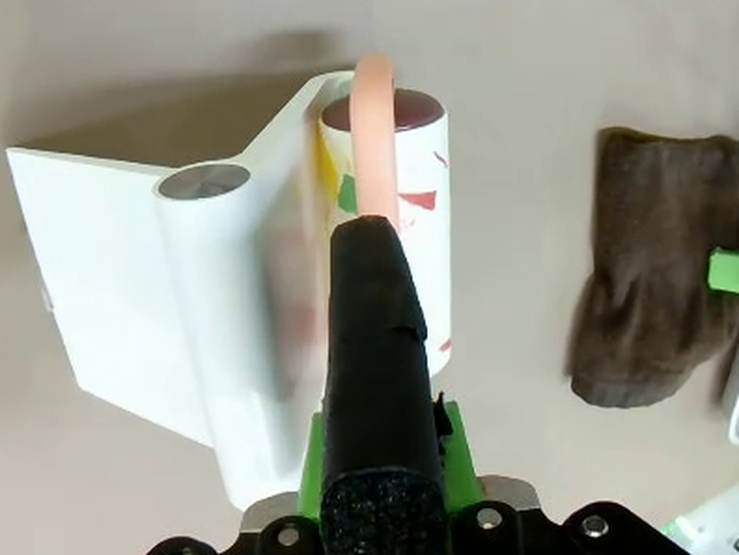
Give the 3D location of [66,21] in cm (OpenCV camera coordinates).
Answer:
(-9.9, -8.5, 19.6)

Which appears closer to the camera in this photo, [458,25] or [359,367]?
[359,367]

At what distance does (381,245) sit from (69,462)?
201mm

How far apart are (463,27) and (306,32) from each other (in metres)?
0.067

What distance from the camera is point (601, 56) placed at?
297 millimetres

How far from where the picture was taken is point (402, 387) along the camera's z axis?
0.118m

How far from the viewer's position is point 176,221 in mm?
154

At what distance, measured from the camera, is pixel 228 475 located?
20.0 cm

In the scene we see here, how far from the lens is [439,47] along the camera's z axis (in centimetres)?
26.0

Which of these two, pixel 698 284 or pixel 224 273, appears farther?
pixel 698 284

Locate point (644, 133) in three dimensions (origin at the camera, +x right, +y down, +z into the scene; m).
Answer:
(0.146, -0.076, 0.332)

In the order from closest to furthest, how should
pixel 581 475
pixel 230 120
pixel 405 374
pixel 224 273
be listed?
1. pixel 405 374
2. pixel 224 273
3. pixel 230 120
4. pixel 581 475

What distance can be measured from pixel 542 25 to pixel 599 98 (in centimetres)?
5.5

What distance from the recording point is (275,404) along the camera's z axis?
185 mm

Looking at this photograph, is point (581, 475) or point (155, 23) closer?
point (155, 23)

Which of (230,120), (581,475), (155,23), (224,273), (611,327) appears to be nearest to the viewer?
(224,273)

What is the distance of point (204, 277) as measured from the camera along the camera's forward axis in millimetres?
160

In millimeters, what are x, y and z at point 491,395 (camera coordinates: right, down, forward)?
(70, 67, 375)

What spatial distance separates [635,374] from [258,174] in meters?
0.299

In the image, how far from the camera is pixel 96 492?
0.954 feet

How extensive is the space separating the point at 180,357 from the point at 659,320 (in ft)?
0.958

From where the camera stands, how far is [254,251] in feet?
0.526

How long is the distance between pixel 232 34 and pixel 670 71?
0.230m
